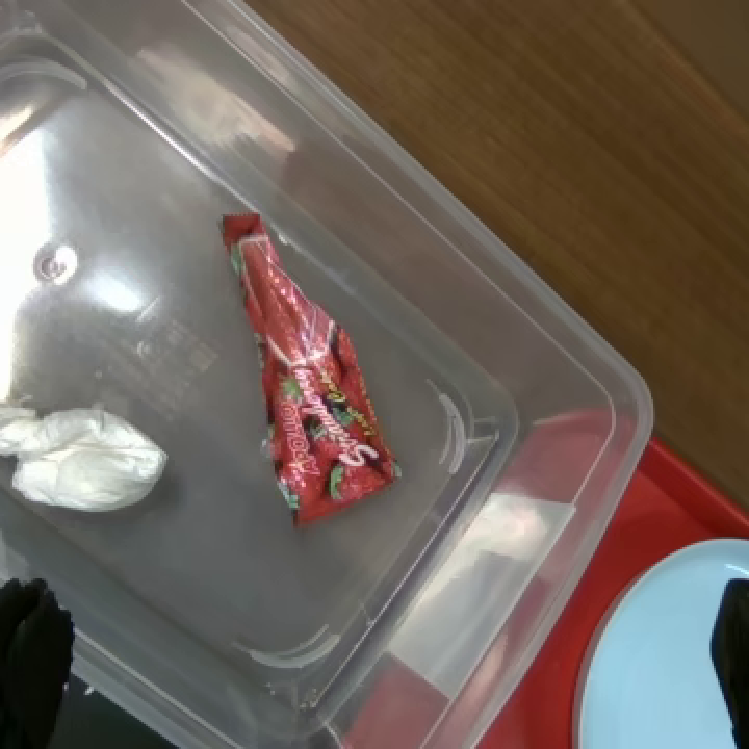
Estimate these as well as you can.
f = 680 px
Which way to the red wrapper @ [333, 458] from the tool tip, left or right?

left

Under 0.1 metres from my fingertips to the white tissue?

no

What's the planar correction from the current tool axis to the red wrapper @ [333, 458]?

left: 0.026 metres, down: 0.090 metres

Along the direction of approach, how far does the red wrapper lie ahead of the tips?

0.180 metres

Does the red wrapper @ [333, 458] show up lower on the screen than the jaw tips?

no

